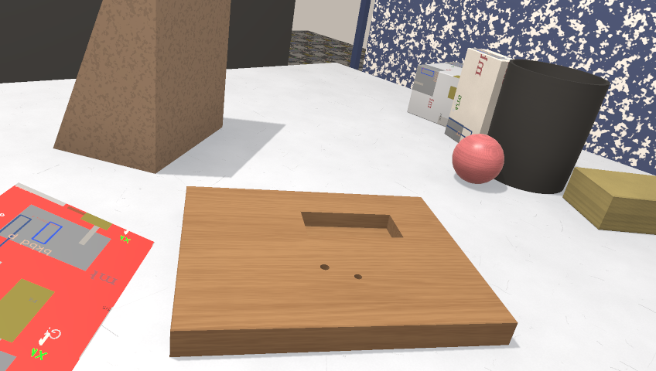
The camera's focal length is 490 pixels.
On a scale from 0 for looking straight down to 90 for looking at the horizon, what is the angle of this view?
65 degrees
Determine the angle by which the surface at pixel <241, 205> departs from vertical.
90 degrees
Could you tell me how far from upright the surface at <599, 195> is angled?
0 degrees
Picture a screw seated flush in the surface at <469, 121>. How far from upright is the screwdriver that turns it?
90 degrees
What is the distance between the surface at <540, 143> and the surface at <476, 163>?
5.9 cm
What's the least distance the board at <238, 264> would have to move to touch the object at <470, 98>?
17.2 cm
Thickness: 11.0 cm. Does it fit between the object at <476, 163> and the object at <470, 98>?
no
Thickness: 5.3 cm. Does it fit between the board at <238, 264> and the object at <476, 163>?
yes
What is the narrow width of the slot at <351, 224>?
2.7 cm
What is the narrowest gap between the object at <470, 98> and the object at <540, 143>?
0.9 cm
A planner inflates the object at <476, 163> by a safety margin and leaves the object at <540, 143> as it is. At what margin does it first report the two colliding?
0.6 cm
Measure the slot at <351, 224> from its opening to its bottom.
1.0 cm
